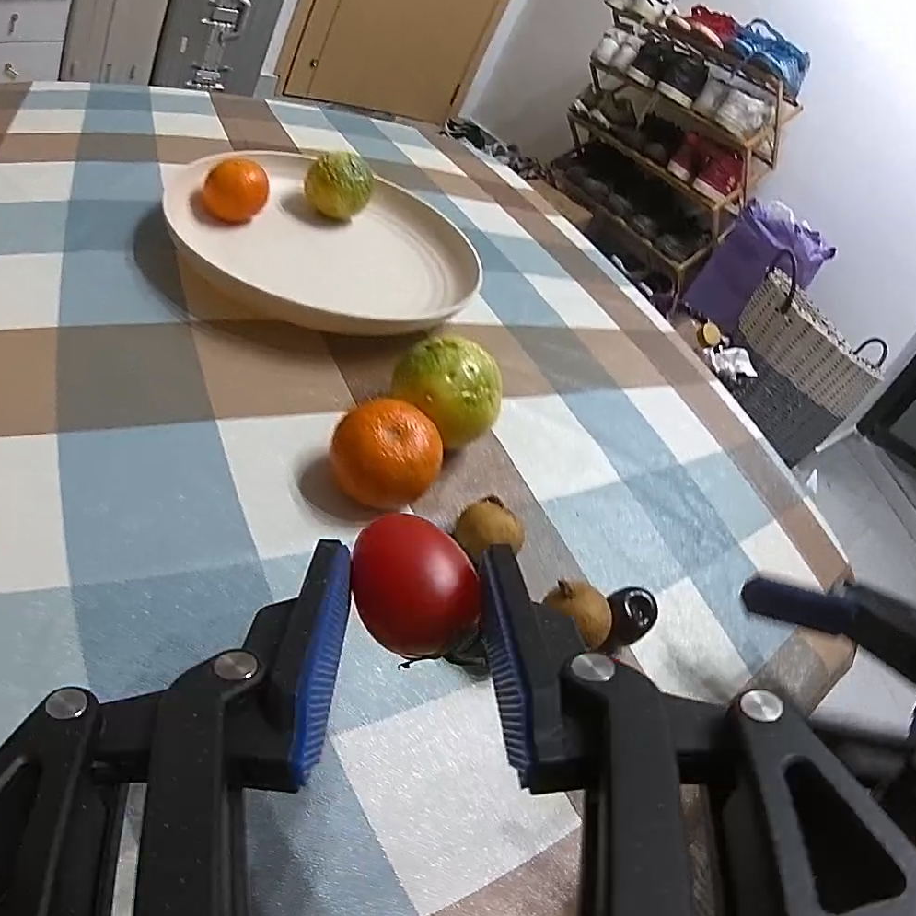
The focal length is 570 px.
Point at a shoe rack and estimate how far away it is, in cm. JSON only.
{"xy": [688, 118], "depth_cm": 142.9}
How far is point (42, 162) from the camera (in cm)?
30.9
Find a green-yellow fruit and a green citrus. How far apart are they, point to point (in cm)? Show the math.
Green-yellow fruit: at (450, 388), depth ≈ 22.4 cm
Green citrus: at (340, 185), depth ≈ 34.4 cm
Offset in the image plane ≈ 15.0 cm
Depth offset = 34.4 - 22.4 = 12.0 cm
Total distance = √(offset in the image plane² + depth offset²) = √(15.0² + 12.0²) = 19.2 cm
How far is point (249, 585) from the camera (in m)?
0.175
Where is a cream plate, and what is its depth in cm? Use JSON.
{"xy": [338, 268], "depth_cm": 32.9}
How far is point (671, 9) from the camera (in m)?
1.315
